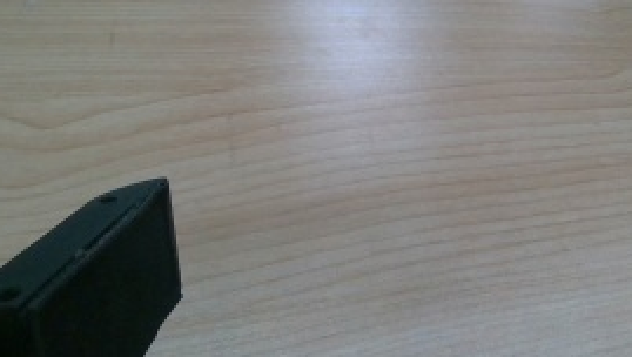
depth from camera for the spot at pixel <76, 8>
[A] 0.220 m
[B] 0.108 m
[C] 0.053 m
A
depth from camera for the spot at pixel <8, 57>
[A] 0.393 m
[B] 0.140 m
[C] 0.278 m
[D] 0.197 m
D
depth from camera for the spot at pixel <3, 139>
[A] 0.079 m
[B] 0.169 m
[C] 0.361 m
B
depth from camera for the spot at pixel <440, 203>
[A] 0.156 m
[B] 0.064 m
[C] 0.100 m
A
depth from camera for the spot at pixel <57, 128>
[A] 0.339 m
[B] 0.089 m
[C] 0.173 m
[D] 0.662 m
C
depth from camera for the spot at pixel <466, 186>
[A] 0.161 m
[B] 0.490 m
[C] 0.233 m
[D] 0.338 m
A
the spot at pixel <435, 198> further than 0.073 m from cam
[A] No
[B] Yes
B
